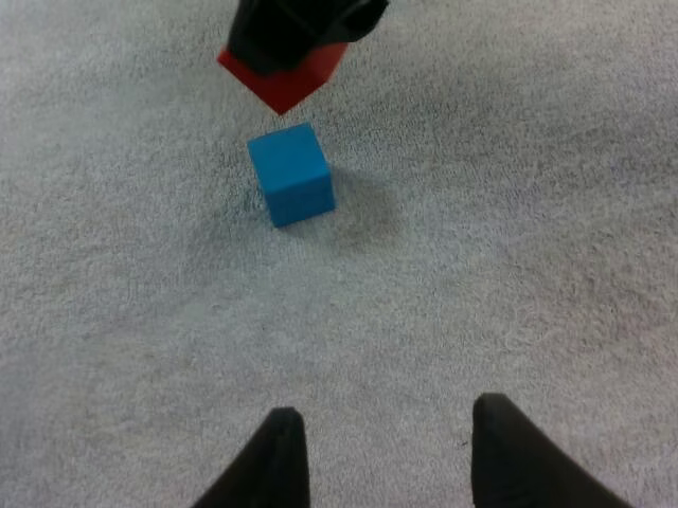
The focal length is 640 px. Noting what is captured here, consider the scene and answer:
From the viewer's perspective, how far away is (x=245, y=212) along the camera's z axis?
1.250ft

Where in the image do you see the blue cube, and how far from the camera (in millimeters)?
(291, 173), 346 millimeters

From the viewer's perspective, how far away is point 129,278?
366 mm

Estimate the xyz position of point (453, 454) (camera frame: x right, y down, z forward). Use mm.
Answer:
(49, 91, 312)

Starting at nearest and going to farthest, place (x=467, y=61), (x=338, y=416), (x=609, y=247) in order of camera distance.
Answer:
(x=338, y=416), (x=609, y=247), (x=467, y=61)

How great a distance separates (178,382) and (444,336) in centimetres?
14.1

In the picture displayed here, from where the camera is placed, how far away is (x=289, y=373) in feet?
1.102

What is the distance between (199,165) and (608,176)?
0.243 metres

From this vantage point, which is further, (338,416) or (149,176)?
(149,176)

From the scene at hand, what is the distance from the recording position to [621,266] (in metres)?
0.350

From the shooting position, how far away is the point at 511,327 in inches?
13.34

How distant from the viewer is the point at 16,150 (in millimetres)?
411

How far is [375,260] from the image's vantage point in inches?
14.22

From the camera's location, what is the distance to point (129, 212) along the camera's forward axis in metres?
0.386

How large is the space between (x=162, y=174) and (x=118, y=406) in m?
0.143

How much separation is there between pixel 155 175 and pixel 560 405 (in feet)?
0.875

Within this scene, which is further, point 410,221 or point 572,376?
point 410,221

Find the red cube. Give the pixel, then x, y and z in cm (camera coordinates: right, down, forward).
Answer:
[284, 79], at (-3.0, -8.2, 28.6)

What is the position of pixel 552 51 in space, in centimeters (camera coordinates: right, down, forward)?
(12.9, -13.8, 41.9)
